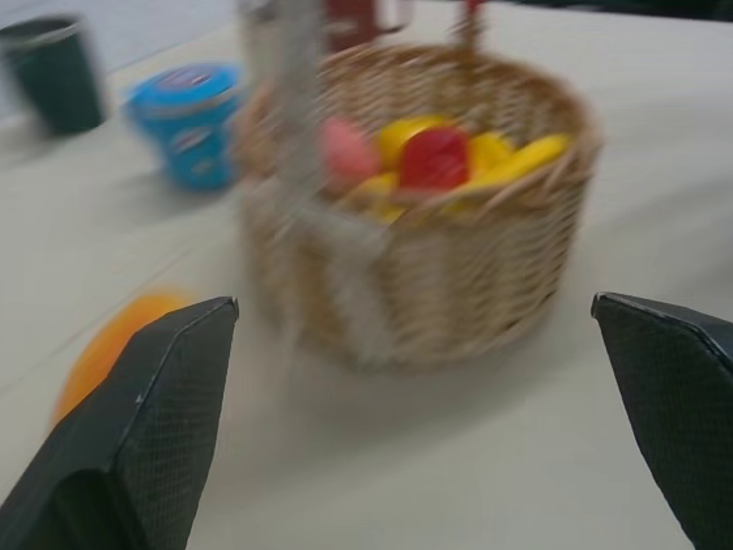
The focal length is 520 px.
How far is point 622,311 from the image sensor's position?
9.4 centimetres

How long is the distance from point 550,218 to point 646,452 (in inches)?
5.05

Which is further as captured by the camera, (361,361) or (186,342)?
(361,361)

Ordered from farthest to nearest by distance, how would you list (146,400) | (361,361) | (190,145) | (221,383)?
(190,145) > (361,361) > (221,383) > (146,400)

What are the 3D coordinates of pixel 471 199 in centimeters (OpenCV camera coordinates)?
(3.7, -2.7, 18.2)

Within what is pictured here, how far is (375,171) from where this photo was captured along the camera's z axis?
11.82 inches

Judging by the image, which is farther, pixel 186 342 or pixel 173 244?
pixel 173 244

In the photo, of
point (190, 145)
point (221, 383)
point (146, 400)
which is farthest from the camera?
point (190, 145)

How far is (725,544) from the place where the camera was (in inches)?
2.67

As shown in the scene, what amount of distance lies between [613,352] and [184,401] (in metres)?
0.077

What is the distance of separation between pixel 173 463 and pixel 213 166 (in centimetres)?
34.1

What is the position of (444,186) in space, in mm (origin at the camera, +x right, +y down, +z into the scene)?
(42, -48, 281)

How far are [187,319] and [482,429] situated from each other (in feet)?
0.544

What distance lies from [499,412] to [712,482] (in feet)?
0.507

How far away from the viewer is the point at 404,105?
343mm

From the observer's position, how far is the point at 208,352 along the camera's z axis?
8.5 cm

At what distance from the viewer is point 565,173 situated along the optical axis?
20.3 cm

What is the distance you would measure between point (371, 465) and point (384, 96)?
234 mm

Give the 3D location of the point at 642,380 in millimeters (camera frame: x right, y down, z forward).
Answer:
(47, 18, 88)

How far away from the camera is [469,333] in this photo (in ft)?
0.764

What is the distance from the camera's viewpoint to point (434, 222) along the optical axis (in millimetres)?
183

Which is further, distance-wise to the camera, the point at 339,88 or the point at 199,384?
the point at 339,88

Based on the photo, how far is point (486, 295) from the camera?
0.713 feet
